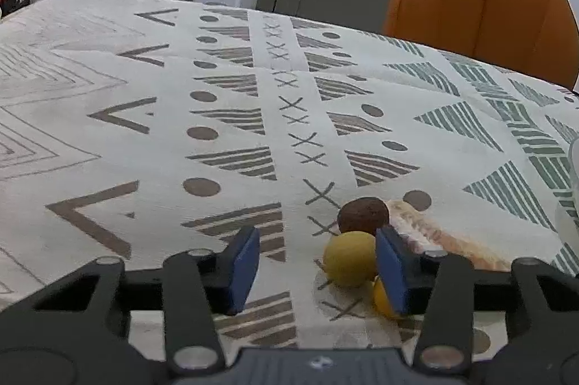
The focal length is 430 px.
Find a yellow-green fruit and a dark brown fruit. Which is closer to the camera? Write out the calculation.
Yellow-green fruit: at (351, 266), depth ~ 18.0 cm
Dark brown fruit: at (360, 215), depth ~ 20.2 cm
Compare the depths: 18.0 < 20.2
Closer to the camera: yellow-green fruit
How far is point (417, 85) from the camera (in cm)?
37.8
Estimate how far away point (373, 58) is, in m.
0.407
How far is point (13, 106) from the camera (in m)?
0.218
